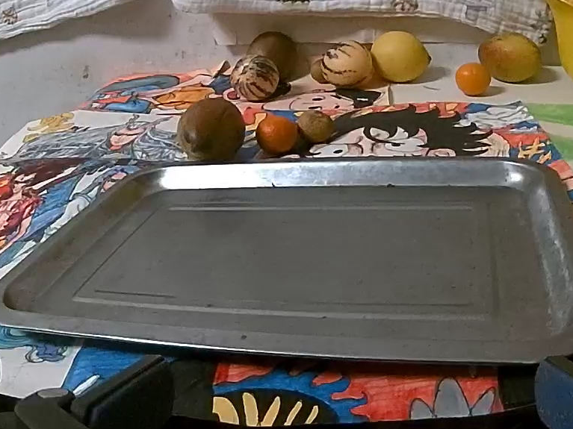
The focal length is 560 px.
To pass between the yellow lemon and the brown-green fruit at (211, 128) without going around either, which side of the brown-green fruit at (211, 128) should the fingers skim past, left or right? Answer: right
Which way would a fan aimed from the yellow lemon at the brown-green fruit at (211, 128) push the air, right or left as seen by the camera? Answer: left
If detections are sorted by top-left-origin y in descending order, which comes first, the yellow lemon or the brown-green fruit at (211, 128)? Answer: the brown-green fruit
Does reaching the brown-green fruit at (211, 128) with the camera take a longer move than reaching the yellow lemon? Answer: no
A robot reported the brown-green fruit at (211, 128) as the more distant object compared with the yellow lemon. Was that report accurate? Answer: no
